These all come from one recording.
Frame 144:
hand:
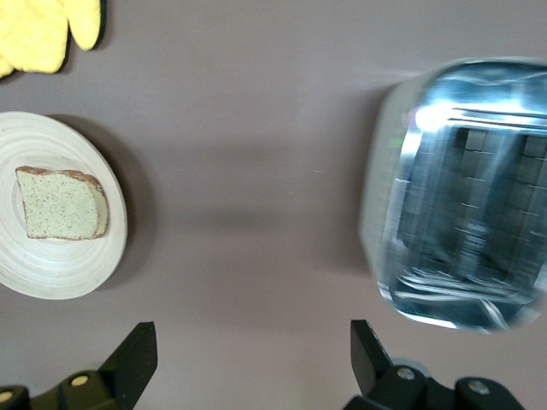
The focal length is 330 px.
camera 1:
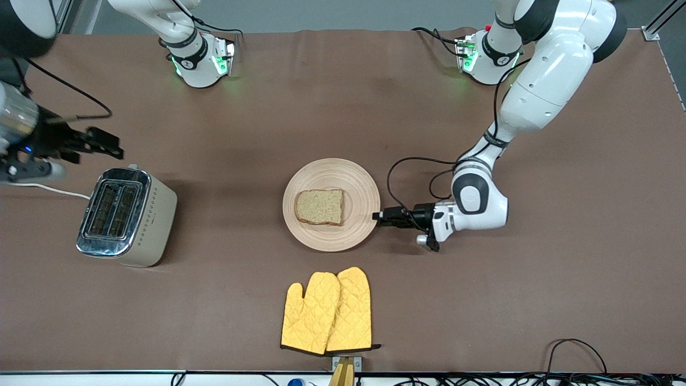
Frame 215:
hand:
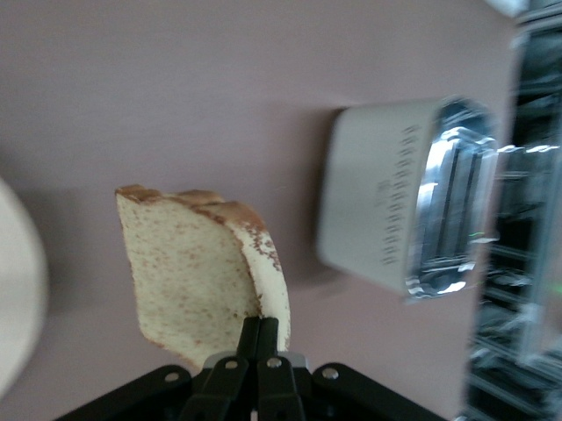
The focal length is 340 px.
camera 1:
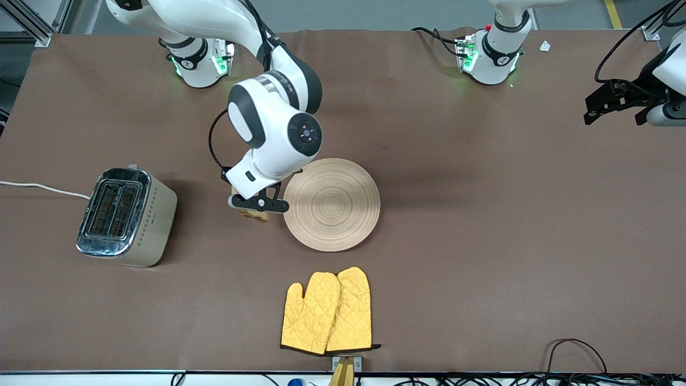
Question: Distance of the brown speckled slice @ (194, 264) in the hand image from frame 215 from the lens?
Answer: ~6.4 inches

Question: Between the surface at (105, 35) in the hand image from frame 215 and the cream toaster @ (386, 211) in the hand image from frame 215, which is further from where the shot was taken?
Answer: the cream toaster @ (386, 211) in the hand image from frame 215

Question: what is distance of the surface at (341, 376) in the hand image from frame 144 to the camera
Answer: ~22.2 inches

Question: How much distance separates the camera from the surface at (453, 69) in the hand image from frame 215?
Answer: ~27.1 inches

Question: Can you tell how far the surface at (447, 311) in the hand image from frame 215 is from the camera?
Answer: ~33.7 inches

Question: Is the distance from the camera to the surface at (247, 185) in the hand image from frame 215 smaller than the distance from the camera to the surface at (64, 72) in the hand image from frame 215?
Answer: no

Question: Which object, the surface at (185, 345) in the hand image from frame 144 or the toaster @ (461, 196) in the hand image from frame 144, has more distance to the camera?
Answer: the surface at (185, 345) in the hand image from frame 144

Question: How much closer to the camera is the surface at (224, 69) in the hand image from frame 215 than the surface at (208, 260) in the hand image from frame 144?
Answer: 5.7 inches

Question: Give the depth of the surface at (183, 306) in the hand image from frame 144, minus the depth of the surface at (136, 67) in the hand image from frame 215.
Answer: 9.0 inches

